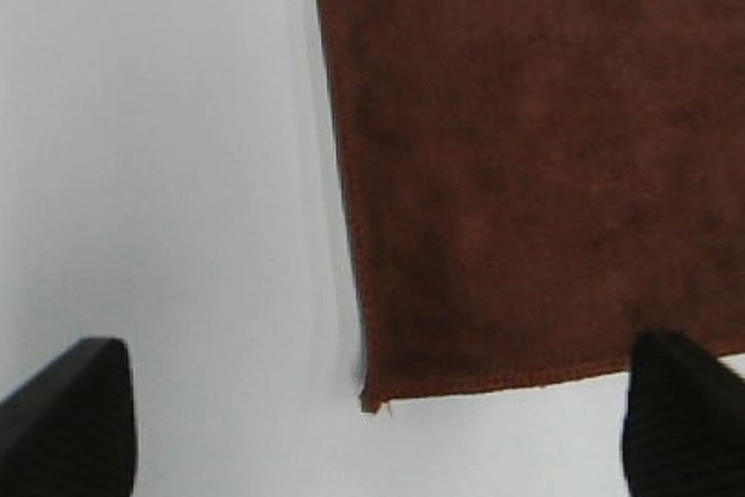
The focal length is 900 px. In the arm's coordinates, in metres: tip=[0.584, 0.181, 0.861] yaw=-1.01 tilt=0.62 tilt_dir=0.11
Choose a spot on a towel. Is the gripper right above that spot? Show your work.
Towel: at (638, 59)
Where the gripper would land: (225, 364)
Offset right in the picture ~ 0.134 m
Offset up in the picture ~ 0.100 m
Picture right, in the arm's axes = (cos(yaw), sin(yaw)) = (cos(-1.01), sin(-1.01)) = (0.532, -0.847)
Picture up, in the arm's axes = (-sin(yaw), cos(yaw)) = (0.847, 0.532)
Move = offset right * picture right + offset up * picture up = 0.134 * (0.532, -0.847) + 0.100 * (0.847, 0.532) = (0.156, -0.060) m
Target = tip + move = (0.584, 0.181) + (0.156, -0.060) = (0.740, 0.121) m
Length of the move = sqrt(0.156**2 + (-0.060)**2) = 0.167 m
Lined up (within 0.02 m)? 0.167 >= 0.02, so no
